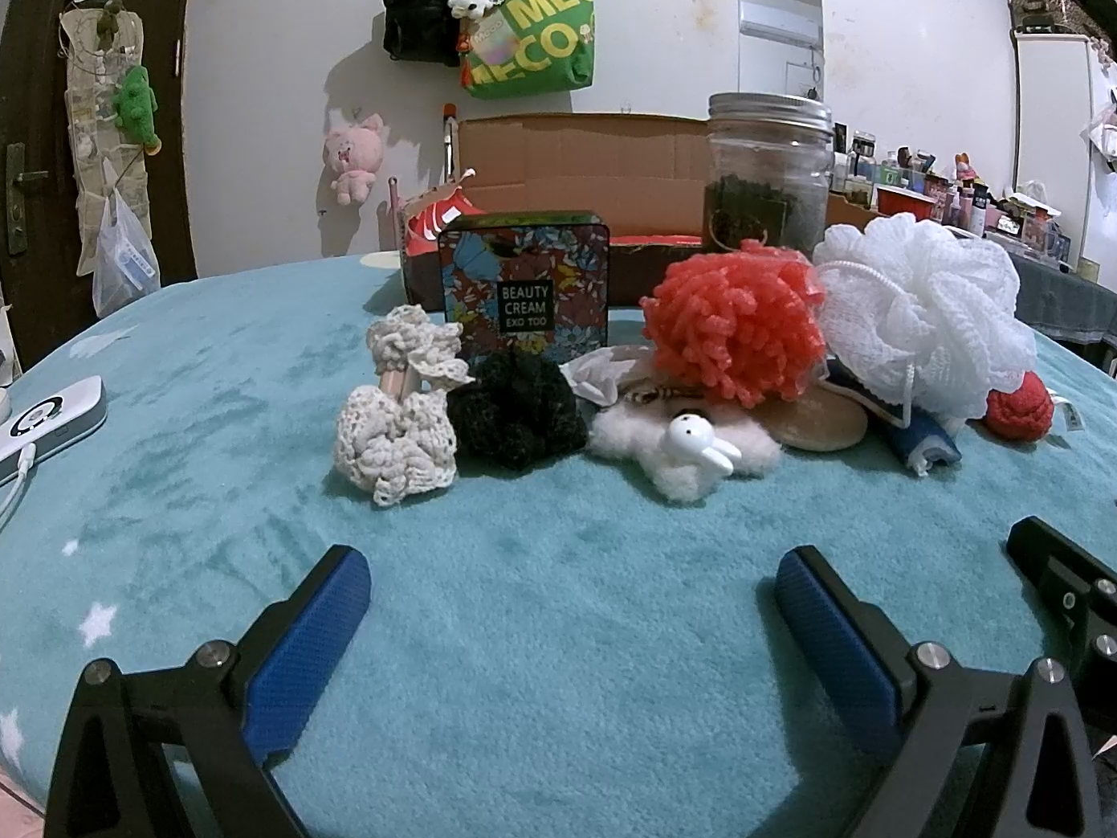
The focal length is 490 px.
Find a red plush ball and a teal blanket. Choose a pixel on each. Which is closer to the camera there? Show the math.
Red plush ball: pixel (733, 329), depth ≈ 13.3 cm
Teal blanket: pixel (572, 695), depth ≈ 8.4 cm
Compare the depths: 8.4 < 13.3
Closer: teal blanket
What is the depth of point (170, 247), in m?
1.087
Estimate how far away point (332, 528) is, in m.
0.122
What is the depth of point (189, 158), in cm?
107.2
